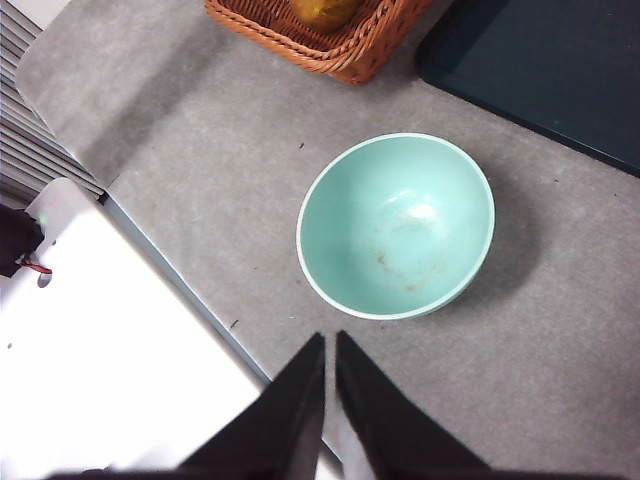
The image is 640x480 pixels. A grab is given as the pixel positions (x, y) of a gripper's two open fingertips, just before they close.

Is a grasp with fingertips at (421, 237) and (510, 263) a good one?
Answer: Yes

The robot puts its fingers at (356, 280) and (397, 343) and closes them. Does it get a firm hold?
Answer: No

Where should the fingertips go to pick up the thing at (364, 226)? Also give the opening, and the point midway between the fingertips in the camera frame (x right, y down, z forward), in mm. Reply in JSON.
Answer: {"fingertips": [[286, 231], [379, 269]], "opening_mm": 79, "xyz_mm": [2, 7, 311]}

